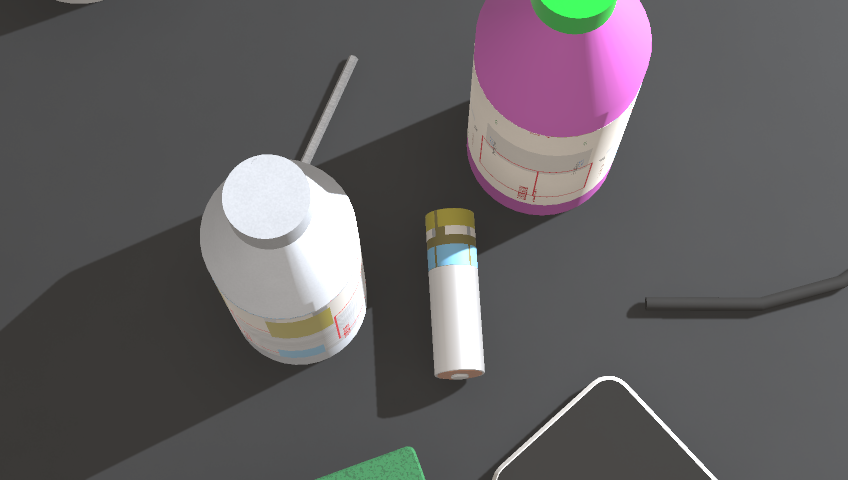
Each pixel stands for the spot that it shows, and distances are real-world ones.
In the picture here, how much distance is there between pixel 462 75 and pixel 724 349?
16.7cm

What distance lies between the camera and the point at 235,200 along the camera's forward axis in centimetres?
50.4

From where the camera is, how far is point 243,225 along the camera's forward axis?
501 millimetres

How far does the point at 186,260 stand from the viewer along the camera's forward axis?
0.648 meters

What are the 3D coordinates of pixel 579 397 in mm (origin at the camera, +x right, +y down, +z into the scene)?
(65, 66, 623)

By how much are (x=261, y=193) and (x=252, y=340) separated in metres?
0.126

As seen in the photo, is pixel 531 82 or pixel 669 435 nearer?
pixel 531 82

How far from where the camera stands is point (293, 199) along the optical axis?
19.84 inches

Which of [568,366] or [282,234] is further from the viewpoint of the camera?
[568,366]

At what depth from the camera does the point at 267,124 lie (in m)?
0.665

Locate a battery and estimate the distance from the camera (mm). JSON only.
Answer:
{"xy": [454, 294], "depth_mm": 622}

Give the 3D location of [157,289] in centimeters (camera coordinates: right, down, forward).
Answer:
(-11.5, 2.1, 64.4)

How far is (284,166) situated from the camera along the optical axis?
0.507 meters

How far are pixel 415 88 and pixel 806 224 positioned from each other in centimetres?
18.2

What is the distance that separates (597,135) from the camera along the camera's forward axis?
0.566 meters

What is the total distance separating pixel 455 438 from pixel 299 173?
169mm

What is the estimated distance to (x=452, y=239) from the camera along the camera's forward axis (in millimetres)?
629

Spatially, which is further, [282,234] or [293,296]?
[293,296]
